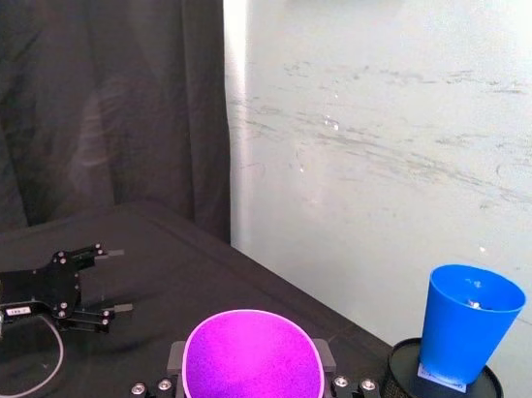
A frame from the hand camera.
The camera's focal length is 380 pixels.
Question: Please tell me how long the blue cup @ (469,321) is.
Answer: approximately 10.3 cm

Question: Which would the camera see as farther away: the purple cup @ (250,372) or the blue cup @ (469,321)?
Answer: the blue cup

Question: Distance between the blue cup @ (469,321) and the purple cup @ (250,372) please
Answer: approximately 19.3 cm

